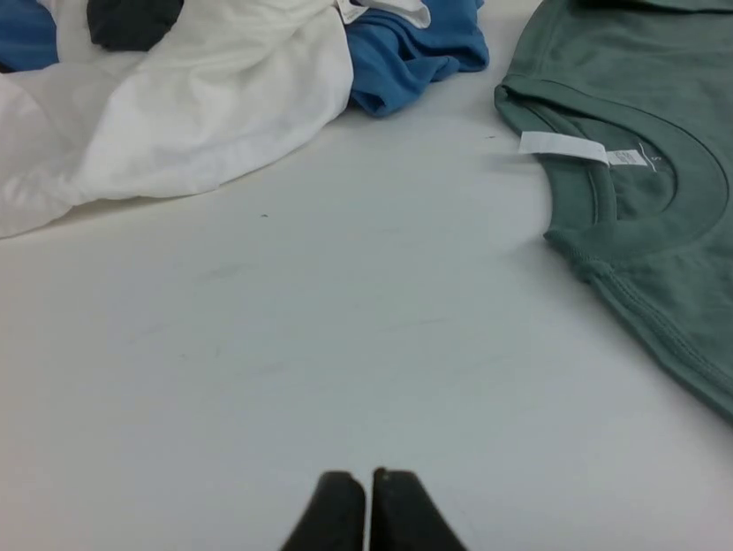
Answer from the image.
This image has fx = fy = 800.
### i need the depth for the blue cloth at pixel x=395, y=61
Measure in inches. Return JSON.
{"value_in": 19.3}

